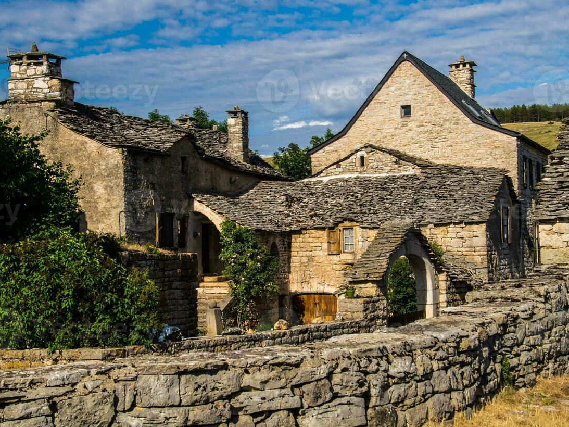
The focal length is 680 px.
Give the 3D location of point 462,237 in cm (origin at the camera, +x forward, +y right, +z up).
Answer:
(2373, 630, -86)

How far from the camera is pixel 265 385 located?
5.73 metres

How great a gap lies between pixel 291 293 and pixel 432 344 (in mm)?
19862

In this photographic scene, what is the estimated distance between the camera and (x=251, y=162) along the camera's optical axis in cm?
3300

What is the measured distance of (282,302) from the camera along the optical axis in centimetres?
2658

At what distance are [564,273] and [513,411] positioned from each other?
5608 mm

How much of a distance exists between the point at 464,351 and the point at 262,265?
17.7 meters

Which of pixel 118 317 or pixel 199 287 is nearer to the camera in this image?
pixel 118 317

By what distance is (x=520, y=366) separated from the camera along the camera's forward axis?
869cm

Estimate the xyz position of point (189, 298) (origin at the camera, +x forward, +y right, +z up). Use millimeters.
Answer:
(15907, -2213, -1994)

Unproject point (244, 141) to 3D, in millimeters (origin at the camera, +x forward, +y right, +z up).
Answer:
(31904, -1871, 3378)

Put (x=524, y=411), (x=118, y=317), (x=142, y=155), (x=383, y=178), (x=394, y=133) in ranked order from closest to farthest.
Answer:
1. (x=524, y=411)
2. (x=118, y=317)
3. (x=142, y=155)
4. (x=383, y=178)
5. (x=394, y=133)

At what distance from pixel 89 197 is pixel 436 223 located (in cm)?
1214

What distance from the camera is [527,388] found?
8.62 m

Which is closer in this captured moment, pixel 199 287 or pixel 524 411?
pixel 524 411

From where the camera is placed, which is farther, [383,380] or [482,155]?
[482,155]

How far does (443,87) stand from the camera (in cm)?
3256

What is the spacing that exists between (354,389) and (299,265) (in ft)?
66.9

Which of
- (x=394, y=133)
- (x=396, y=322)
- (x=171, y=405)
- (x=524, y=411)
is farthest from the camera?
(x=394, y=133)

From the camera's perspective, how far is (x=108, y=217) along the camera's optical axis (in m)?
23.1

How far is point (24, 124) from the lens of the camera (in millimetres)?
24052

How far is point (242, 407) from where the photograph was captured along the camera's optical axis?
5.62 m

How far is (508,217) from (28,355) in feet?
70.7
